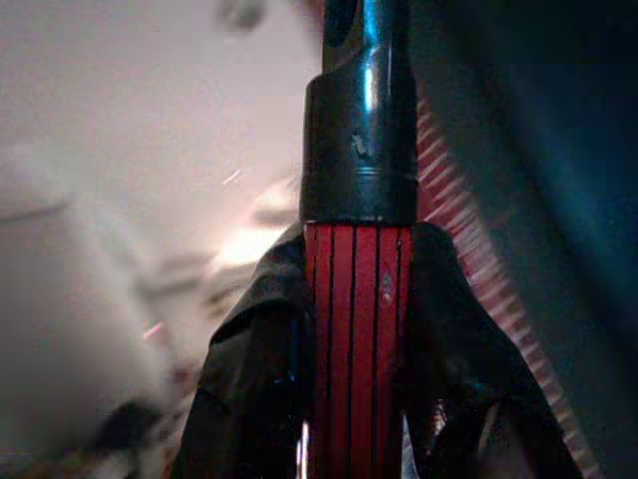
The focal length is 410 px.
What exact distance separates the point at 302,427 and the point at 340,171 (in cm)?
4.4

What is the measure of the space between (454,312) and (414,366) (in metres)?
0.01

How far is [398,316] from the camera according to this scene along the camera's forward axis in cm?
7.1

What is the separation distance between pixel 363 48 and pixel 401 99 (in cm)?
1.1

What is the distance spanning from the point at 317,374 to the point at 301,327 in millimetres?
14

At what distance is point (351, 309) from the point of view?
0.07 m

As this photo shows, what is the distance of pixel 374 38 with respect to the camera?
69 millimetres

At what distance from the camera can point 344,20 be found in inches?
2.81

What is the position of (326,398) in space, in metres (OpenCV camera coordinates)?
(0.001, 0.028, 0.073)

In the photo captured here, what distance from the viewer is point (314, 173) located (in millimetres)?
73

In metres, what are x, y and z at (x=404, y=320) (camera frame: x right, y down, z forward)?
(0.014, 0.014, 0.071)

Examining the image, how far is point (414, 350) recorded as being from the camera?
67 mm

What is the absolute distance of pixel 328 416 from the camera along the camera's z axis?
2.86 inches

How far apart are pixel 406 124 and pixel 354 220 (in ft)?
0.07

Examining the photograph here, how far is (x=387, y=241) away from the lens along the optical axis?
0.07 meters

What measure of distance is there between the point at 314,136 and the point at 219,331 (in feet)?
0.12

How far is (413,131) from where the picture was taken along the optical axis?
0.07m

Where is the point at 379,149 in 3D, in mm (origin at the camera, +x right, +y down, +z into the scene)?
(10, -16, 70)

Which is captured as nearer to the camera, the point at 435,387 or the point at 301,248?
the point at 435,387
